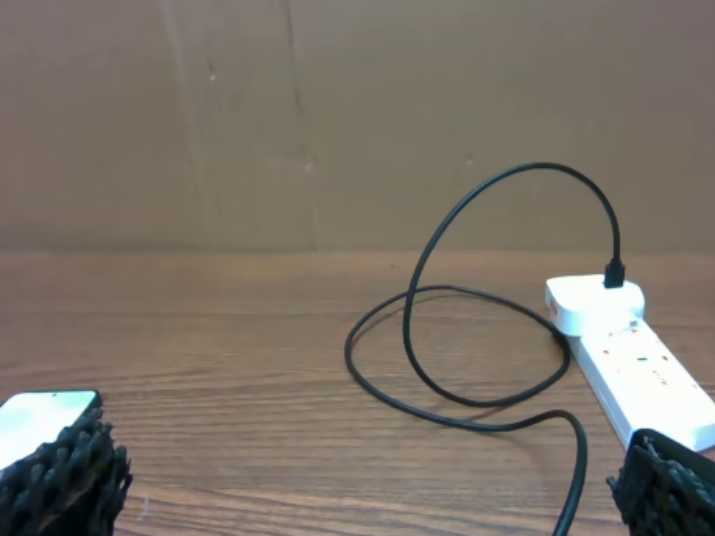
At what distance from the camera does pixel column 285, row 55 appear? Reply in plain English.
About 0.568 metres from the camera.

At what distance from the camera does pixel column 466, row 298 appear? Reply in plain English.
About 0.517 metres from the camera.

At what distance from the camera does pixel column 572, row 86 appear? Reply in plain English.
About 0.527 metres from the camera.

At what distance from the camera does pixel column 218, row 514 appear? Reply in plain English.
About 0.307 metres from the camera.

At what distance from the camera does pixel column 190, row 164 appear? Reply in plain English.
About 0.646 metres from the camera.

At what distance from the camera does pixel column 310, row 391 appear? Reply in plain English.
About 0.404 metres from the camera.

please estimate depth for pixel column 639, row 231
Reply in plain English.
It's roughly 0.578 metres from the lens.

